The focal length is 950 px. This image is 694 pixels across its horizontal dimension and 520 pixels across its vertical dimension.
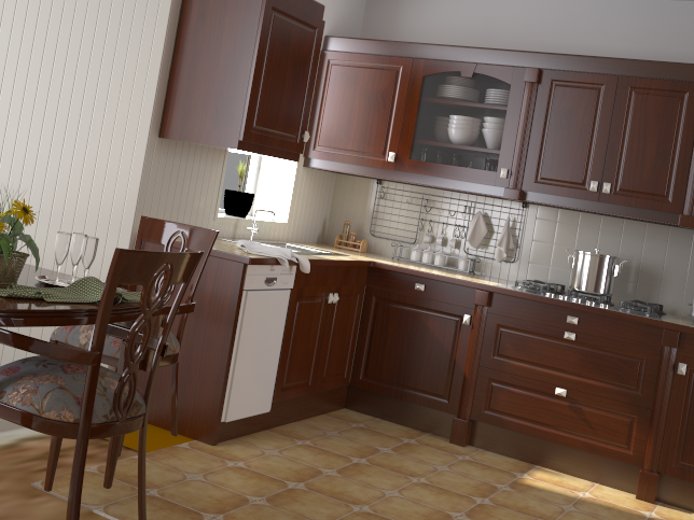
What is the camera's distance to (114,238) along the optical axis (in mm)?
4244

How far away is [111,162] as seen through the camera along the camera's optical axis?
421 cm

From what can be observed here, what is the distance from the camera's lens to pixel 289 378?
4595 mm

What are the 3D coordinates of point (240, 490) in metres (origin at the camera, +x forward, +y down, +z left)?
(3.61, 0.85, 0.39)

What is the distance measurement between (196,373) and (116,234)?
72cm

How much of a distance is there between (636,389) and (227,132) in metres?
2.22

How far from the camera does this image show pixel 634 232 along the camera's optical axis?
16.8 feet

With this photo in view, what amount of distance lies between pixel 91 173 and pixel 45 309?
6.69 ft

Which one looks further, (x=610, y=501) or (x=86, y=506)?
(x=610, y=501)

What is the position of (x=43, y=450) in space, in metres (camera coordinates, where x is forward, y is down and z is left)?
(3.66, 0.72, 1.15)

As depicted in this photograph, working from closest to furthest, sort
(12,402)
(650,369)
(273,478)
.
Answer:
(12,402) → (273,478) → (650,369)

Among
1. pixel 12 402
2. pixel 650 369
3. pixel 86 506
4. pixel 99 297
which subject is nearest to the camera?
pixel 12 402

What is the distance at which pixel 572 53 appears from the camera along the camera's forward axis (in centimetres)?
527

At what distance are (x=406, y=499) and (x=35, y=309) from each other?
2069 mm

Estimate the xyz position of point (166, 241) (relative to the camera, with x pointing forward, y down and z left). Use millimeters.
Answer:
(3480, -67, 663)

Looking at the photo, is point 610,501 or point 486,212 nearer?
point 610,501

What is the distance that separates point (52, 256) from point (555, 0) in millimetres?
3083

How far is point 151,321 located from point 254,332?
1852 millimetres

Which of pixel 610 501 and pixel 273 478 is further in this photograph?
pixel 610 501

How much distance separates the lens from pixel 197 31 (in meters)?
4.20

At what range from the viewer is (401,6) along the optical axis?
573cm

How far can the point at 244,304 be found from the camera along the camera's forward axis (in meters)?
4.11

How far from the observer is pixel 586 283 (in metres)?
4.85
